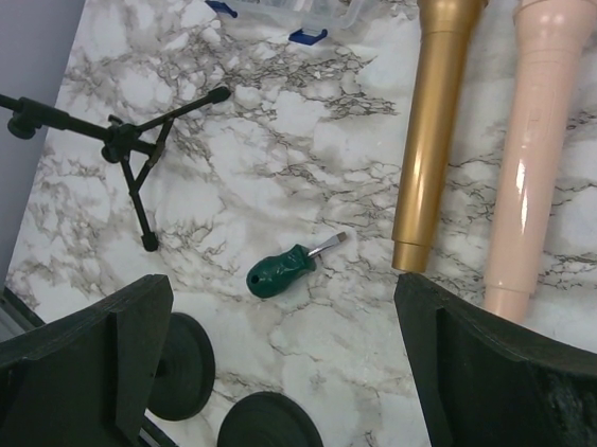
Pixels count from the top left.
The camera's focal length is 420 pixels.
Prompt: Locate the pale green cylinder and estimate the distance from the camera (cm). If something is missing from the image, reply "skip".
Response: skip

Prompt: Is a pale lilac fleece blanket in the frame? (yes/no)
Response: no

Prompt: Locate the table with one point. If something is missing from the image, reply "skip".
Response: column 308, row 174

